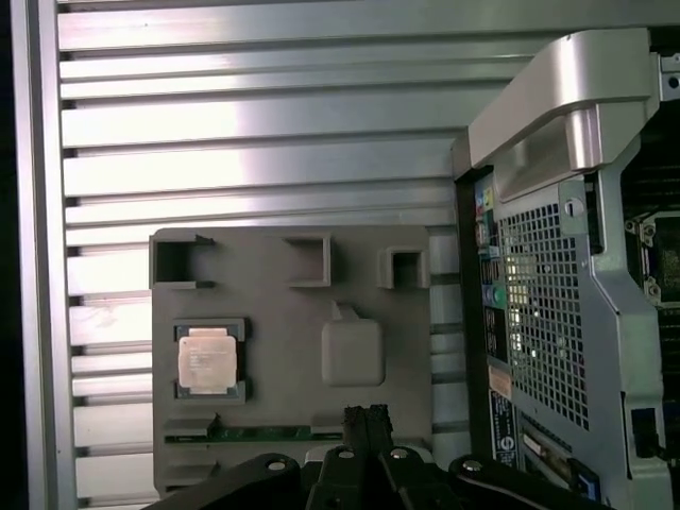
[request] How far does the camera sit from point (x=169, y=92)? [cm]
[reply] 34.1 centimetres
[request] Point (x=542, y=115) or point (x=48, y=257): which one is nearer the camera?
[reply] point (x=542, y=115)
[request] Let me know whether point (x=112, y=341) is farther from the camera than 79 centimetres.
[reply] no
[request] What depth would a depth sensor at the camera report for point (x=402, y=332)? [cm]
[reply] 33.3 centimetres
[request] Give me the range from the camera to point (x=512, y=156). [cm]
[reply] 26.1 centimetres
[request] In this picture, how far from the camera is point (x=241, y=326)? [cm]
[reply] 31.7 centimetres
